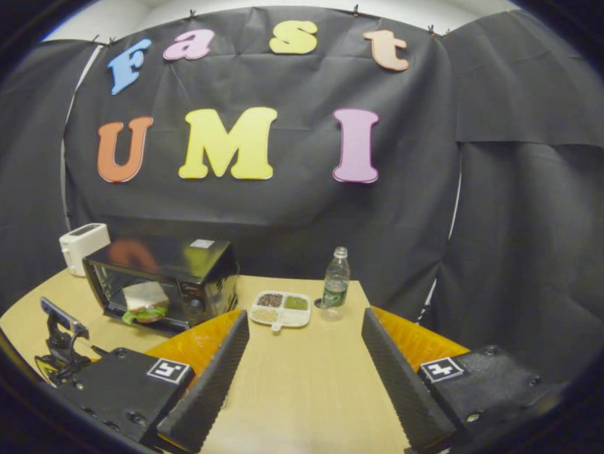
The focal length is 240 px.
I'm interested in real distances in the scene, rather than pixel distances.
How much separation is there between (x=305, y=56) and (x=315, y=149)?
1.454 feet

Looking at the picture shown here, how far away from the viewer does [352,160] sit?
725mm

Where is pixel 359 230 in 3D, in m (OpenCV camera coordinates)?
(0.204, 0.017, 0.796)

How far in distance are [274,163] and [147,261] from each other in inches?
20.35

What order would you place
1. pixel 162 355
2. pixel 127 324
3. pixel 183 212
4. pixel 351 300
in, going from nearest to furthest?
pixel 162 355 → pixel 127 324 → pixel 351 300 → pixel 183 212

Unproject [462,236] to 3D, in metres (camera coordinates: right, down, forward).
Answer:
(0.630, 0.047, 0.740)

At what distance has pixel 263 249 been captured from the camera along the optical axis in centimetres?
78.5

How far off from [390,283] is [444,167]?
0.569 meters

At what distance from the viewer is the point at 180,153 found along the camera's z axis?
2.281 ft

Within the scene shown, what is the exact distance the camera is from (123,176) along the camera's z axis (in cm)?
67.9

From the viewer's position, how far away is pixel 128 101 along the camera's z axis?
1.974 feet

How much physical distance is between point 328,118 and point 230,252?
0.575m

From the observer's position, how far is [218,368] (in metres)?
0.079

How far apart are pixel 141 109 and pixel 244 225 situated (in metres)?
0.703

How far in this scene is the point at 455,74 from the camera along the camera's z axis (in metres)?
0.604

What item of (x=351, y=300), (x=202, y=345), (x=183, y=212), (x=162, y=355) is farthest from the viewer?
(x=183, y=212)

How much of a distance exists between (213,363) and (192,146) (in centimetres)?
80.6

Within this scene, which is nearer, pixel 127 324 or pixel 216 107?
pixel 127 324

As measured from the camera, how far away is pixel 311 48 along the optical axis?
621mm

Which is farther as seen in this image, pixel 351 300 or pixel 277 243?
pixel 277 243

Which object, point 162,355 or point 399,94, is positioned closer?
point 162,355

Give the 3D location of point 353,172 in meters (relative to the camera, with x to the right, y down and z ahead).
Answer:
(0.173, -0.205, 0.735)

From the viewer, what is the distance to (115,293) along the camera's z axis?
1.388ft
